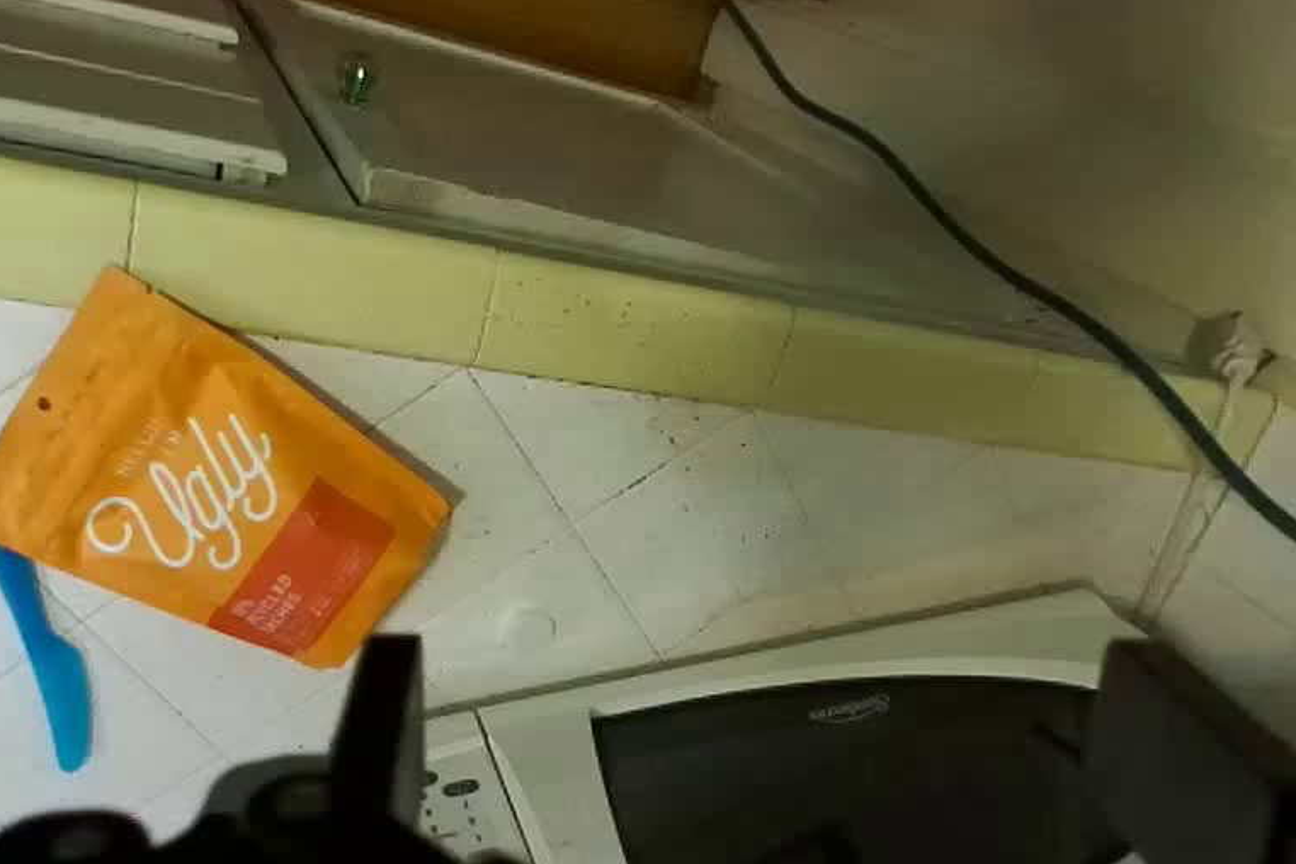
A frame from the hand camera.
the depth at the blue knife?
~59.3 centimetres
Would you mind estimating how wide the orange pouch is?
~11.9 centimetres
Guess the length of the orange pouch.
~19.1 centimetres
What distance is the orange pouch from the camera at?
~52.0 centimetres
